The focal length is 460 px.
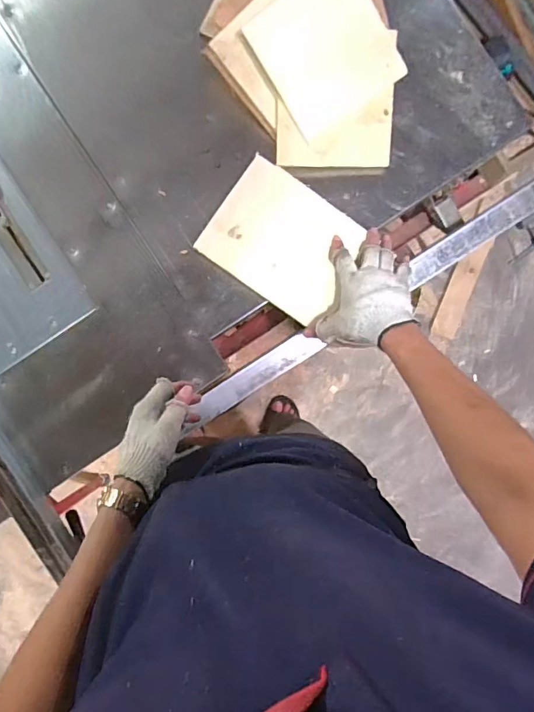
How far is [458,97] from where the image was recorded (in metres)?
0.705

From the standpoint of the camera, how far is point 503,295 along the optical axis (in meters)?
1.361

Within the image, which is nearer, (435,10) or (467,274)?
(435,10)

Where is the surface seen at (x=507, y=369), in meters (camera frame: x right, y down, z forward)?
(0.688, 0.043, 1.341)

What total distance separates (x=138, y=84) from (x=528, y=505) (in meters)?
0.721

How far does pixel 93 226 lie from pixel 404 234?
50.3 cm

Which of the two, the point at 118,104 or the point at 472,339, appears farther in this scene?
the point at 472,339

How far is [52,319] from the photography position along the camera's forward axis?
2.207 feet

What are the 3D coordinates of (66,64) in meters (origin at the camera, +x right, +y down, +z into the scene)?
(-0.294, -0.425, 0.683)

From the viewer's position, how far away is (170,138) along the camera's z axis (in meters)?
0.681

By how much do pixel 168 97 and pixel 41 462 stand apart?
0.565 m

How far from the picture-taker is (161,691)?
0.803 ft

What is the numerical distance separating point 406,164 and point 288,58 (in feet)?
0.720

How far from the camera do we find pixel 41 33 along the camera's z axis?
68.7 cm

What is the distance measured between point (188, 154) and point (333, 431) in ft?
2.925

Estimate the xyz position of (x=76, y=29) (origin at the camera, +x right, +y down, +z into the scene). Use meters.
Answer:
(-0.284, -0.481, 0.694)

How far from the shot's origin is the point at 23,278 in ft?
2.194

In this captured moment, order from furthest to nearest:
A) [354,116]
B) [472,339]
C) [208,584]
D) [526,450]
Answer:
[472,339], [354,116], [526,450], [208,584]

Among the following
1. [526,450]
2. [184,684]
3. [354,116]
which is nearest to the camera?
[184,684]

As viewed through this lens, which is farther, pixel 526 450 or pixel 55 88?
pixel 55 88

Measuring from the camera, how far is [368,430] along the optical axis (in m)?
1.350

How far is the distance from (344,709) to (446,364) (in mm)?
376

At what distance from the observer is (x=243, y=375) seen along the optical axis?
26.83 inches
